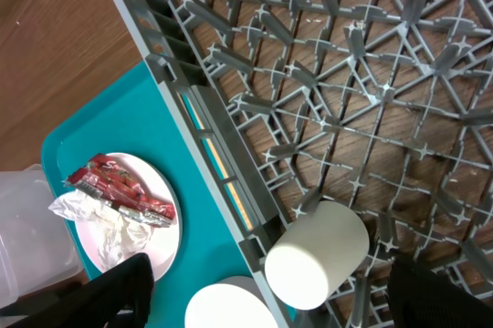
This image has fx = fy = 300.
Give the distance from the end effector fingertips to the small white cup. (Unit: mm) 141 mm from the fingertips.
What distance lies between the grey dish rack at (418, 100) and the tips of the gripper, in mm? Estimated at 251 mm.
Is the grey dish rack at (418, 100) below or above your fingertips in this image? In the image, the grey dish rack at (418, 100) is above the fingertips.
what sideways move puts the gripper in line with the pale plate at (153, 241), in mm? 161 mm to the left.
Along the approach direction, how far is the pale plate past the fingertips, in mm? 252 mm or so.
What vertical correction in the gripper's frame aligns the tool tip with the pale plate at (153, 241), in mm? You'd move 198 mm down.
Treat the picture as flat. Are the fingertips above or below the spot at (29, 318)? In the picture, the fingertips are above the spot at (29, 318).
